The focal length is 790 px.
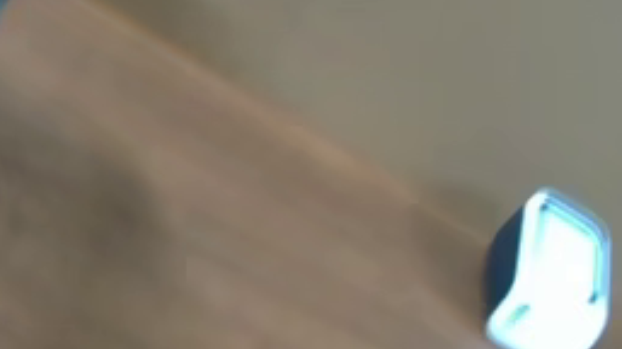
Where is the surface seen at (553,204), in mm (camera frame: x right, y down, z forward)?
(218, 27, 703)

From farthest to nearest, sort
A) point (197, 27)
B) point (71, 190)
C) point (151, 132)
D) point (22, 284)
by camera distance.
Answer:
point (197, 27) → point (151, 132) → point (71, 190) → point (22, 284)

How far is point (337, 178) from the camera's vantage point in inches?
28.06

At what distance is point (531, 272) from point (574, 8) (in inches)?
9.07

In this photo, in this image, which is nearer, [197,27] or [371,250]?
[371,250]

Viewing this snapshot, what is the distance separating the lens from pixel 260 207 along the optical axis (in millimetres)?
625

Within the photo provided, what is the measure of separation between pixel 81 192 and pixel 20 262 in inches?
3.06

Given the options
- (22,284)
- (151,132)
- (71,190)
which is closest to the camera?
(22,284)

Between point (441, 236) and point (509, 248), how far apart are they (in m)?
0.07

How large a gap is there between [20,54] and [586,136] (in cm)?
50.2

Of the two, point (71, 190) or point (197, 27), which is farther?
point (197, 27)

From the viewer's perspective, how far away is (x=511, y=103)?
0.72 m

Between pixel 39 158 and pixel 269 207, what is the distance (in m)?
0.18

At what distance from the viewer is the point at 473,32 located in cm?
69.1

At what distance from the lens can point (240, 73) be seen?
0.74 metres

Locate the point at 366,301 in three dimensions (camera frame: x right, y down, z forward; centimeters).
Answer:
(4.3, 9.6, 61.1)

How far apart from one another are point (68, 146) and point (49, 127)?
0.067 feet

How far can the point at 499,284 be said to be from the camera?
672 mm

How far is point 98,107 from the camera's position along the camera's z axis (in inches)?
23.78

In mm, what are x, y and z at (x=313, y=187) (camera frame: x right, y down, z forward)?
(3, 10, 684)

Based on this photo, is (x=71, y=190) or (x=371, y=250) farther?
(x=371, y=250)

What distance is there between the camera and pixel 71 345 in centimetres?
44.6

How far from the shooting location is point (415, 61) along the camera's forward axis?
0.71 m
